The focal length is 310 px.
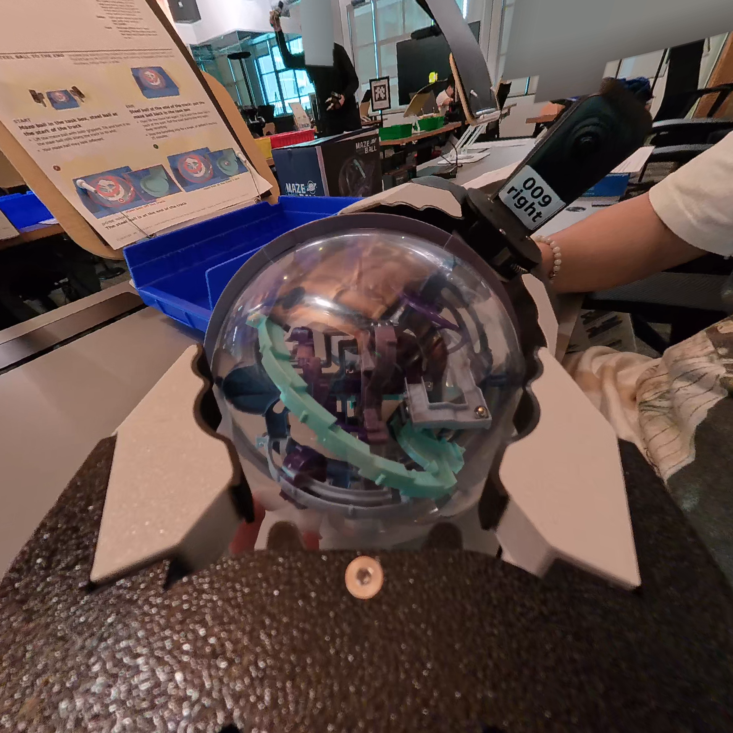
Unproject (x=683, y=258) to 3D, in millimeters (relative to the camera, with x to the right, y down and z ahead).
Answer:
(327, -112, 318)

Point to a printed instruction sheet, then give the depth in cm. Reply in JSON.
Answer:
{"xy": [119, 119], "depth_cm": 43.5}

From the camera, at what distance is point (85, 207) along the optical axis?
1.318 ft

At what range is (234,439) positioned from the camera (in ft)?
0.422

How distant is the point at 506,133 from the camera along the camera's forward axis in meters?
4.776

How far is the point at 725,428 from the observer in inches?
7.67

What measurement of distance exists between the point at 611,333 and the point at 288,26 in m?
7.055

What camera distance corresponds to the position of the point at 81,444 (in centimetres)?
28.2

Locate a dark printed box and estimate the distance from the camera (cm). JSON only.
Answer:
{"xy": [329, 166], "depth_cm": 60.9}

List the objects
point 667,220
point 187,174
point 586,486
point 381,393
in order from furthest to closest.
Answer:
point 187,174, point 667,220, point 381,393, point 586,486

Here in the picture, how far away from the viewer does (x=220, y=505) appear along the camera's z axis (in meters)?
0.065

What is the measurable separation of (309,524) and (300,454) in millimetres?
34

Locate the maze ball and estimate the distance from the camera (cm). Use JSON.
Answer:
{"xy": [357, 373], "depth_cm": 11.5}

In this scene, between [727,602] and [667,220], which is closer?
[727,602]

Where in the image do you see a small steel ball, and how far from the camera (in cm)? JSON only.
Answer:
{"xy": [481, 412], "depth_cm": 11.5}

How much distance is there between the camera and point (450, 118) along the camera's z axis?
13.279ft

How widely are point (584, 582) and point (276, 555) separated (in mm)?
53

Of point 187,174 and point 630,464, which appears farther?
point 187,174

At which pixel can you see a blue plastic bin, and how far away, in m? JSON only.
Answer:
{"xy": [190, 265], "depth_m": 0.475}

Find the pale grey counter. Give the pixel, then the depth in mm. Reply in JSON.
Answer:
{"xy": [79, 380], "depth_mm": 364}

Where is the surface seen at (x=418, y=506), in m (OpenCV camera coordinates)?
(0.021, 0.055, 0.120)

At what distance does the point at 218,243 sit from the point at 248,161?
0.179 metres

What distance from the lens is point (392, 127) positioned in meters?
3.109
